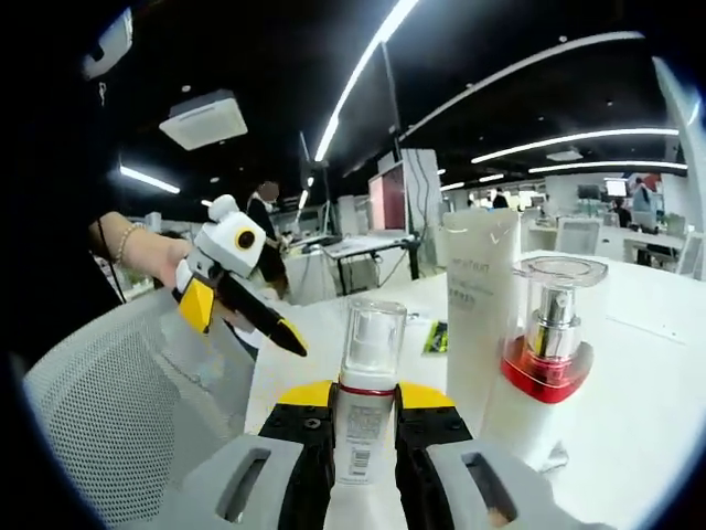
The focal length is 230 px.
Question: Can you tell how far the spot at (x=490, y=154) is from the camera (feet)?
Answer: 14.7 ft.

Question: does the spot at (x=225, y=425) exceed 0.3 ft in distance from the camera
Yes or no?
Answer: Yes.

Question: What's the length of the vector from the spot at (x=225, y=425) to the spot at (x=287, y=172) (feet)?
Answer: It comes to 17.9 ft.

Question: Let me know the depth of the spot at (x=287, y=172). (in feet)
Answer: Roughly 15.6 ft.

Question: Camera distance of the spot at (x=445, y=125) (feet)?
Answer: That's 11.9 ft.

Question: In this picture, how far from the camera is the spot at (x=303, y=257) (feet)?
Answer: I'd estimate 6.3 ft.

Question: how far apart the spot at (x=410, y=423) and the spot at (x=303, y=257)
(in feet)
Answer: About 6.4 ft, straight-line.

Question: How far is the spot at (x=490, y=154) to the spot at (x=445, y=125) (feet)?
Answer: My estimate is 5.6 ft.

